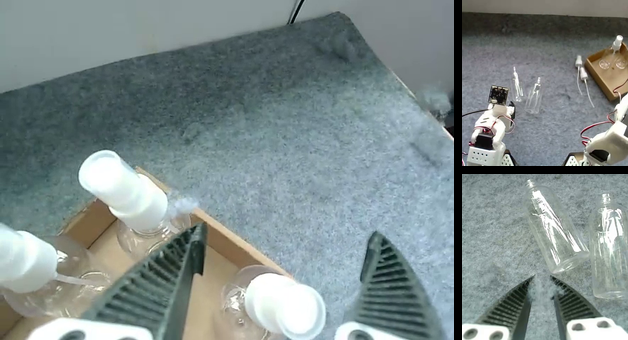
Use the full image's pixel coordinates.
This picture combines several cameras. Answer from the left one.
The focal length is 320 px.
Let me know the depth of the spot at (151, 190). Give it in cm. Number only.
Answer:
15
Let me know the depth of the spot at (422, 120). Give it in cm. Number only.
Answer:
35
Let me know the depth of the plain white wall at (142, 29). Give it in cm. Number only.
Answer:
33
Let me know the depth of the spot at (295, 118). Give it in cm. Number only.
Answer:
34
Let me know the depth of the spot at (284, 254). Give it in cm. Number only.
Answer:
27
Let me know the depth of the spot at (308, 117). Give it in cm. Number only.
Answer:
34
